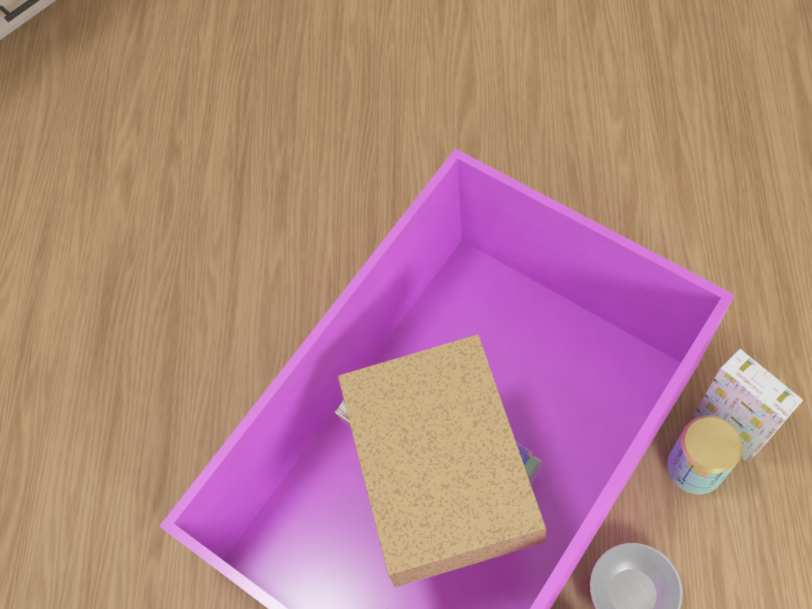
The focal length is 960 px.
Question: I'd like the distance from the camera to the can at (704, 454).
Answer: 1.18 m or so.

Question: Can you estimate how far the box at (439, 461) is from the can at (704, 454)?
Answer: That's roughly 0.34 m.

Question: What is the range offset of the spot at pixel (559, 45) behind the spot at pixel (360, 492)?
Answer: 0.31 m behind.

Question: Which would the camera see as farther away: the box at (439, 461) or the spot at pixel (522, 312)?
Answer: I'd go with the spot at pixel (522, 312).

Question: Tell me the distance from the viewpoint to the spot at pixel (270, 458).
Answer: Estimated at 1.23 m.

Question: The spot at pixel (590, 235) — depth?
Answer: The camera is 1.21 m from the spot at pixel (590, 235).

